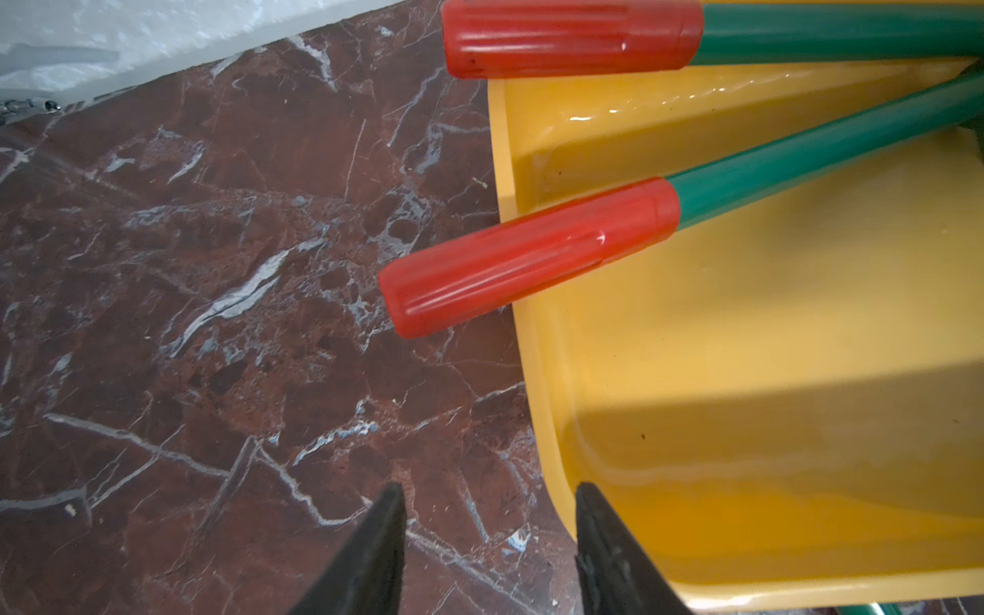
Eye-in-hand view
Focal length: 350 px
1. To aim at the storage box seen at <500, 134>, where should the TCP go, across and up or down? Answer in metres.
0.005 metres to the right and 0.082 metres up to line up with the storage box seen at <500, 134>.
2. If the hand keeps moving straight where it points, how far until the fingertips are level with the storage box seen at <500, 134>? Answer in metres.
Estimated 0.107 metres.
